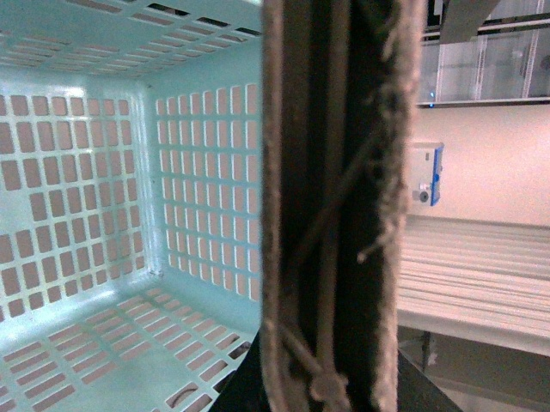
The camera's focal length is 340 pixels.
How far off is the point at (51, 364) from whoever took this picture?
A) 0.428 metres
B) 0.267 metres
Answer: B
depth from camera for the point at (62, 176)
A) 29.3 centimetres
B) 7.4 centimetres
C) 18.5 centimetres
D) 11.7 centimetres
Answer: A
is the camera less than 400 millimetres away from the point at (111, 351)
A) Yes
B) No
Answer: A
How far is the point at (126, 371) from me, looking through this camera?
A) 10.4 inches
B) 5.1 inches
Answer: A
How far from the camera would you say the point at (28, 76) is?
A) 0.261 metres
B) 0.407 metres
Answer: A
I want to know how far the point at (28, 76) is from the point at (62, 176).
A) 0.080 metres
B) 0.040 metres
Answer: A
